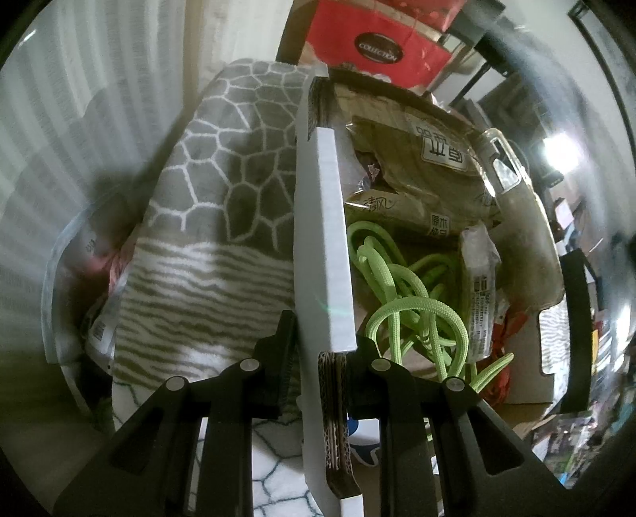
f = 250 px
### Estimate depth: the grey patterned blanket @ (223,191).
approximately 5.7 inches

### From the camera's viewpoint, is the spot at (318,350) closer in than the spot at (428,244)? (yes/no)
yes

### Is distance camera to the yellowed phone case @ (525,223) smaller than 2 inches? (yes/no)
no

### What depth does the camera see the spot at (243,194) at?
approximately 5.8 inches

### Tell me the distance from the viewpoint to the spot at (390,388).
approximately 2.6 inches

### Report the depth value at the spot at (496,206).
approximately 5.3 inches

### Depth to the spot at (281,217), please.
approximately 5.9 inches

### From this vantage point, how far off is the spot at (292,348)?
approximately 3.7 inches

